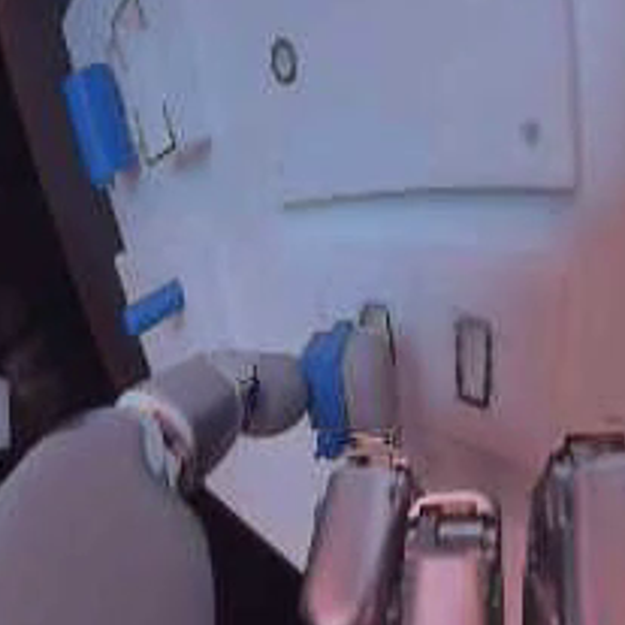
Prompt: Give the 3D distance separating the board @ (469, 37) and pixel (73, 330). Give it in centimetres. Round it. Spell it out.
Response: sixty-six centimetres

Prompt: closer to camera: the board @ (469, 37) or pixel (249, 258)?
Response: the board @ (469, 37)

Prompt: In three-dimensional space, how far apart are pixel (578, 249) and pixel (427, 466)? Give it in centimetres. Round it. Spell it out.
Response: nine centimetres

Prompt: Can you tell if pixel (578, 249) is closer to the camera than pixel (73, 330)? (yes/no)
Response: yes

